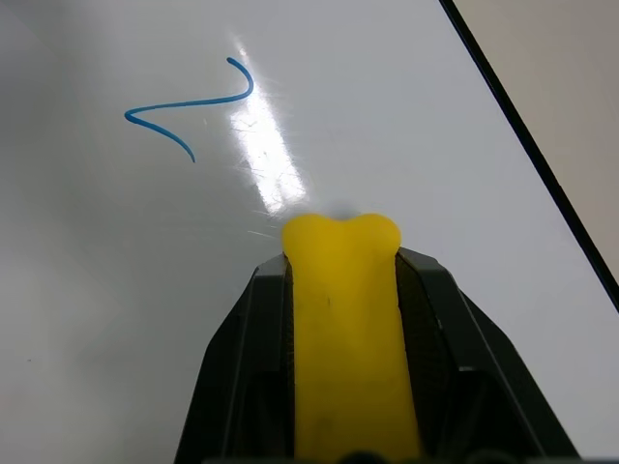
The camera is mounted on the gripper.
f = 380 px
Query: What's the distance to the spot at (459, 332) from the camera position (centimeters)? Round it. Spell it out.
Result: Seven centimetres
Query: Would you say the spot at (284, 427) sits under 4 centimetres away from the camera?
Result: No
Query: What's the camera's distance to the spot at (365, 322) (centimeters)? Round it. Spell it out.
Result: Eight centimetres
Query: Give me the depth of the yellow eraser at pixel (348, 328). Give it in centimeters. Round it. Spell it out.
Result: Eight centimetres
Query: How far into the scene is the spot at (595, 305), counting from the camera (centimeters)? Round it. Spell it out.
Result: Thirteen centimetres
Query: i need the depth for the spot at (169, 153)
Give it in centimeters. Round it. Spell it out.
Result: Thirteen centimetres
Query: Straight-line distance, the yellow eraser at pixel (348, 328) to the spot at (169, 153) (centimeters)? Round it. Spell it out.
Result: Nine centimetres
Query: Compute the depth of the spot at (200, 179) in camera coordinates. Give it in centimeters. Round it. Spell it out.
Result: Thirteen centimetres
